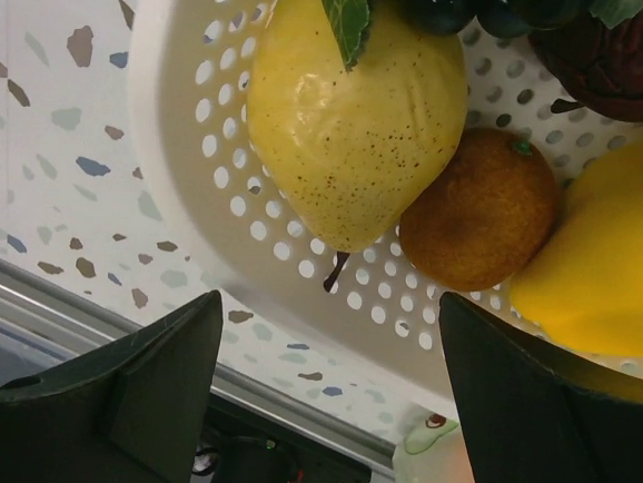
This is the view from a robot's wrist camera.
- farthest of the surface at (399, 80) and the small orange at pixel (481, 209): The small orange at pixel (481, 209)
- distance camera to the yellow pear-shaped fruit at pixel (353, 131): 117 mm
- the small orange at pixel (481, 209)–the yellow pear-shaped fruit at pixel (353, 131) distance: 63 mm
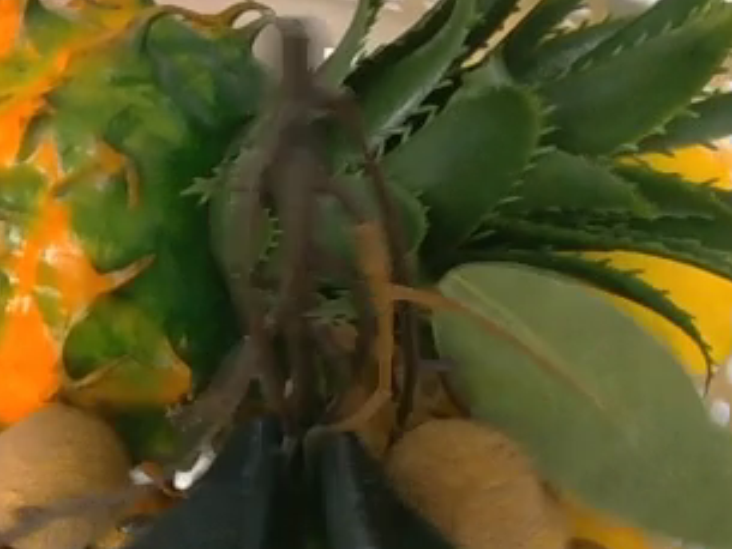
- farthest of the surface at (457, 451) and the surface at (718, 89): The surface at (718, 89)
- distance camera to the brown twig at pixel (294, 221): 137 mm
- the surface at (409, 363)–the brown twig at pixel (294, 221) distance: 27 mm
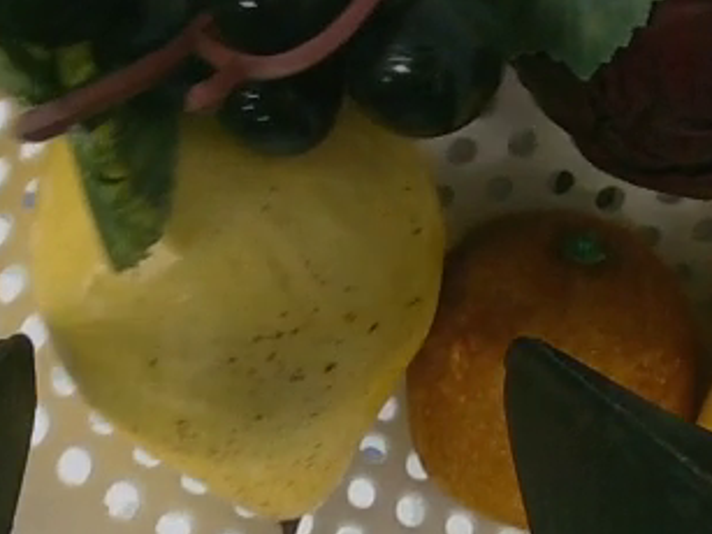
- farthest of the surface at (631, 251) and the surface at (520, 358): The surface at (631, 251)
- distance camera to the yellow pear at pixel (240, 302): 134 mm
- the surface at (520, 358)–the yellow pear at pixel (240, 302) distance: 44 mm
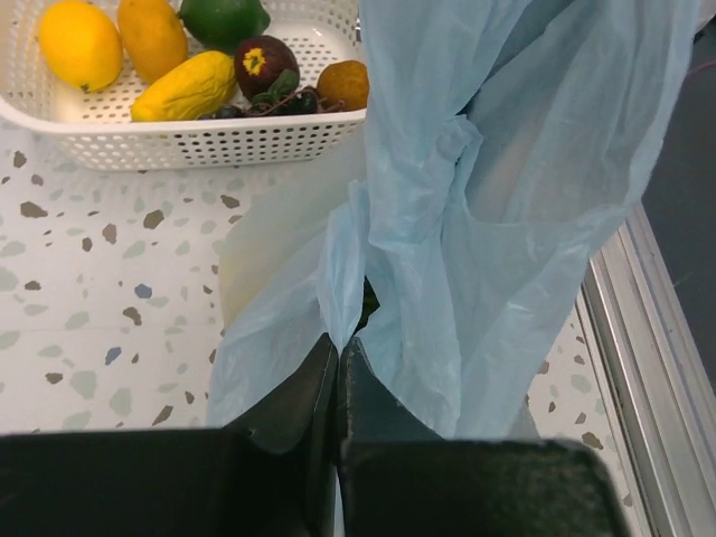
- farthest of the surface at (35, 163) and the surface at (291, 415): The surface at (35, 163)
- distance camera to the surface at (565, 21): 108 mm
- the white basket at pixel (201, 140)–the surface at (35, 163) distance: 172 mm
